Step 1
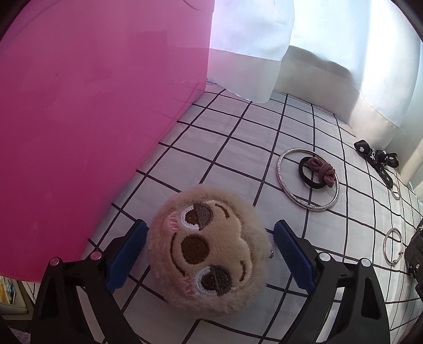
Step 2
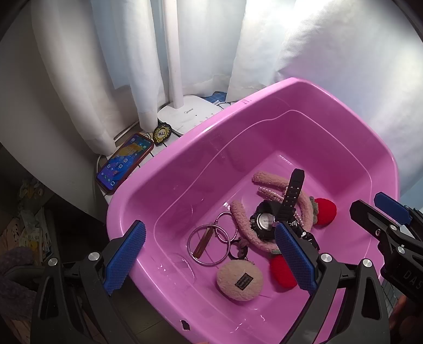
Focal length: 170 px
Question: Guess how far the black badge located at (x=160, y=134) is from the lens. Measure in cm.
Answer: 38.6

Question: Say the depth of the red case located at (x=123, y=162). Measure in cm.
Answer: 34.4

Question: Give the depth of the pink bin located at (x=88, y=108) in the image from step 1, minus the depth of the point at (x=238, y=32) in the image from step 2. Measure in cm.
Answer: -25.4

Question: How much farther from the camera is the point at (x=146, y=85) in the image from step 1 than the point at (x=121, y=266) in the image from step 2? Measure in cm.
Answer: 3.8

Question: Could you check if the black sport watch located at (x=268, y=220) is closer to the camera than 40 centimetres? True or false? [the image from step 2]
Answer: true

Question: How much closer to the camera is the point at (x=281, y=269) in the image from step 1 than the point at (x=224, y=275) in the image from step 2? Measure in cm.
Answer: 11.9

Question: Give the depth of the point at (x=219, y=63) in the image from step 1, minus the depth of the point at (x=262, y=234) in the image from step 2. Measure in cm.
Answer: -4.3

